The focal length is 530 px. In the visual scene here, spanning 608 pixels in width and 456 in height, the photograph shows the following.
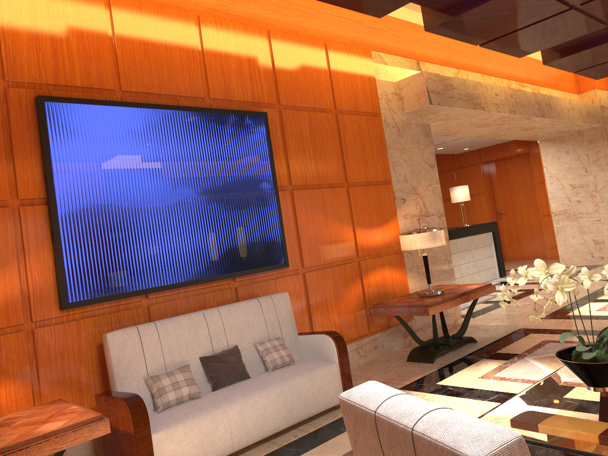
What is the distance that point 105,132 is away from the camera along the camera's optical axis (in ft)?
12.6

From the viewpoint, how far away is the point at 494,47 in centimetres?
624

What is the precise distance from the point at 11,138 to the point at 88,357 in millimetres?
1550

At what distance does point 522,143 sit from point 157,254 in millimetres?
11350

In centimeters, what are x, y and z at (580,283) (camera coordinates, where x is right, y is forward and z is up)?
(123, 233, -34)

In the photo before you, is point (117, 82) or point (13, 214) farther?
point (117, 82)

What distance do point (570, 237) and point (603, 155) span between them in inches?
71.2

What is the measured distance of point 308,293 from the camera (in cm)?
501

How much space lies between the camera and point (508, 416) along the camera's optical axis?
2227 millimetres

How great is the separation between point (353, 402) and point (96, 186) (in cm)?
298

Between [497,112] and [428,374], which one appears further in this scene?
[497,112]

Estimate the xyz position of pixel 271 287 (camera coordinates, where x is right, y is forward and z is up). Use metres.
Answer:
(-0.30, 4.72, -0.72)

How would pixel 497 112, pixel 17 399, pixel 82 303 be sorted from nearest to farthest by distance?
pixel 17 399
pixel 82 303
pixel 497 112

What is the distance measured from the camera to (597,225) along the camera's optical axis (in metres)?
10.7

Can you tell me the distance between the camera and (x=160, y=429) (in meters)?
3.12

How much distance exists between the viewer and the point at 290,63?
5292 mm

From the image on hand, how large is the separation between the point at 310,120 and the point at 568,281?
3.49 meters

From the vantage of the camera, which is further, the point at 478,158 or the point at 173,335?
the point at 478,158

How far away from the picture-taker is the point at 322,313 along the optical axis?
5.09 metres

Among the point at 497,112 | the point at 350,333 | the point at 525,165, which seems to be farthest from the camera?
the point at 525,165

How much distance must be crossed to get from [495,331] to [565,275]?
13.4 feet

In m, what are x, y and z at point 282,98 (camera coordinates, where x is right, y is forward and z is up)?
(-0.21, 5.15, 1.06)

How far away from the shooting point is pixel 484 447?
36.3 inches
